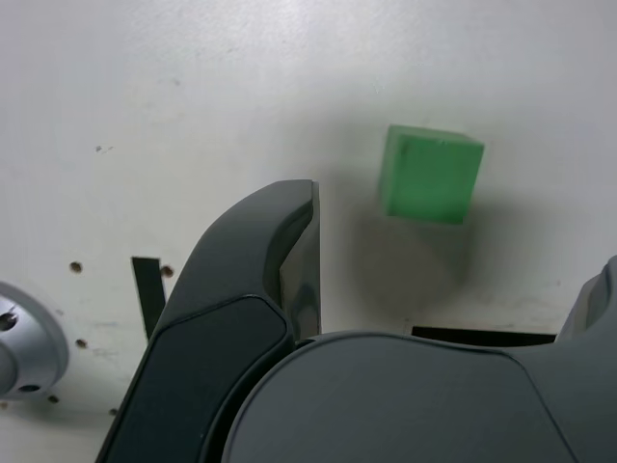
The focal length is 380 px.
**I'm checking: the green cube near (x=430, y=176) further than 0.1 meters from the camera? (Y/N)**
Y

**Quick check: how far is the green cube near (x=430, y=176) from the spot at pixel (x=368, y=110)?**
0.052 meters

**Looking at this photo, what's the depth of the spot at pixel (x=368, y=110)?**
0.204 meters

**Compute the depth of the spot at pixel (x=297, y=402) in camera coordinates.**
0.056 meters

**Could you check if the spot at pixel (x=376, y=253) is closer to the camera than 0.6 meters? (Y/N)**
Y

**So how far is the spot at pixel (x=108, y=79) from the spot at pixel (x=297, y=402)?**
0.216 meters

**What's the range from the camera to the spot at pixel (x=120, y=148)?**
0.221 meters

